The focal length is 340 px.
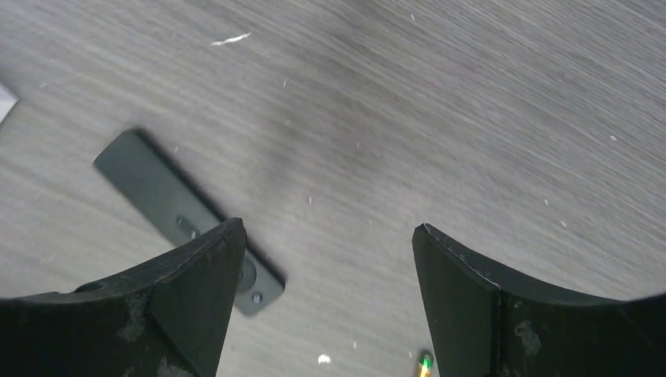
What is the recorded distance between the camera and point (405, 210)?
0.237 metres

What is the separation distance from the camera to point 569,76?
21.4cm

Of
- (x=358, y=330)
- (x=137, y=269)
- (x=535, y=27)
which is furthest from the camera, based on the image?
(x=358, y=330)

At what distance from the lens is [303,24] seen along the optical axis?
0.208 metres

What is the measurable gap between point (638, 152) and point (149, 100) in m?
0.326

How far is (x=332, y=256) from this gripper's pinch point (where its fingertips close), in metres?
0.102

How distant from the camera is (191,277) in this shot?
0.309ft

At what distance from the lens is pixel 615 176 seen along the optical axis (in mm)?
229

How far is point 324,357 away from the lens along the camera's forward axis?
26.8 cm

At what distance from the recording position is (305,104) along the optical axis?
0.220 metres

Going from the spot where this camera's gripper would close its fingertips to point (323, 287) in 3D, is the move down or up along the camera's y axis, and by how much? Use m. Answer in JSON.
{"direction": "down", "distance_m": 0.056}

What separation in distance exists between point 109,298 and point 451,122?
0.684 ft

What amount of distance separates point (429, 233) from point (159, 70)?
0.641 feet

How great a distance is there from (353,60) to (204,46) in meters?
0.093

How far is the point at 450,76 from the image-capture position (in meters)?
0.215

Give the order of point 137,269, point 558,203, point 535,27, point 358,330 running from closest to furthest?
point 137,269
point 535,27
point 558,203
point 358,330

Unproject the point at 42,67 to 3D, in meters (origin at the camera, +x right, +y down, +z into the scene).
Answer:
(-0.188, -0.078, 0.215)

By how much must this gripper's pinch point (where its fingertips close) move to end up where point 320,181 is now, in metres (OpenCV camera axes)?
(-0.007, -0.023, 0.083)

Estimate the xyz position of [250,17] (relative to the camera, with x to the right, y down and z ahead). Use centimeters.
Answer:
(-5.2, -10.6, 20.7)

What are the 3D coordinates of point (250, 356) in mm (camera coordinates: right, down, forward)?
(-67, 132, 268)

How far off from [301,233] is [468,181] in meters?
0.121

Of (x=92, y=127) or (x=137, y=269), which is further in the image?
(x=92, y=127)

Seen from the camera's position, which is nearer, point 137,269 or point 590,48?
point 137,269

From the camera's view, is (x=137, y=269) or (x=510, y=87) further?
(x=510, y=87)

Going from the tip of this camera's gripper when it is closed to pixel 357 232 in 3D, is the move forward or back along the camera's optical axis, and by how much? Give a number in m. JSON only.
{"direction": "forward", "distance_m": 0.092}

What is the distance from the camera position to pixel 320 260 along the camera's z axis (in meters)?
0.247

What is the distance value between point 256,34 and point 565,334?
0.704 feet
